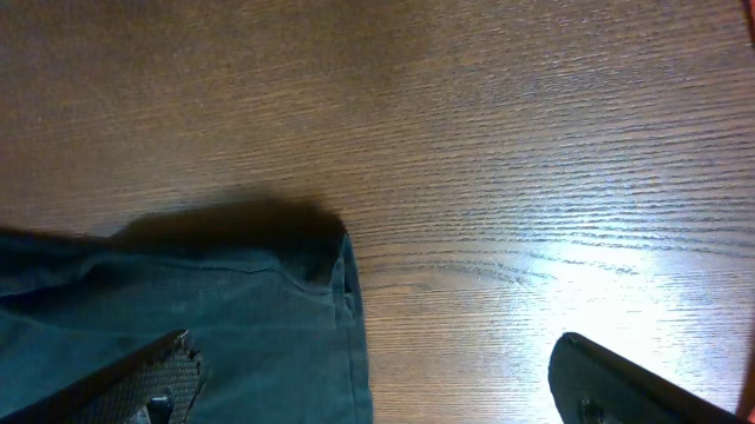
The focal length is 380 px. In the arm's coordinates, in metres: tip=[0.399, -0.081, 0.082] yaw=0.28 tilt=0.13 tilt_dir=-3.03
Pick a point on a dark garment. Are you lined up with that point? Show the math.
Dark garment: at (266, 302)
Where the gripper would land: (399, 208)
Offset right in the picture ≈ -0.071 m
Offset up in the picture ≈ -0.059 m
Picture right, in the arm's axes = (cos(yaw), sin(yaw)) = (cos(0.28), sin(0.28)) = (0.961, 0.276)
Picture up, in the arm's axes = (-sin(yaw), cos(yaw)) = (-0.276, 0.961)
Move = offset right × picture right + offset up × picture up = -0.071 × (0.961, 0.276) + (-0.059) × (-0.276, 0.961) = (-0.052, -0.076) m
New position = tip + move = (0.399, -0.081) + (-0.052, -0.076) = (0.347, -0.157) m
Distance to move = √((-0.052)² + (-0.076)²) = 0.092 m
Lined up (within 0.02 m)? 0.092 ≥ 0.02, so no
